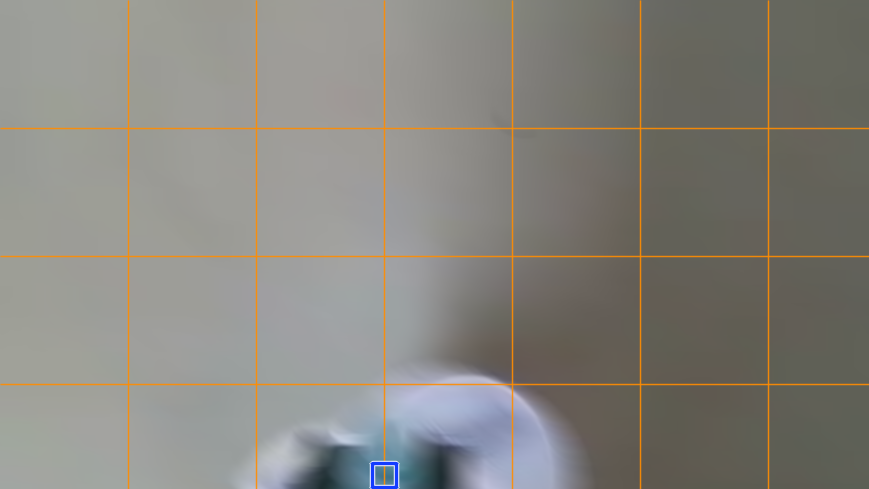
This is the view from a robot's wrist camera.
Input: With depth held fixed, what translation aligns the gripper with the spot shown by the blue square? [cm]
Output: left: 0.0 centimeters and up: 0.6 centimeters
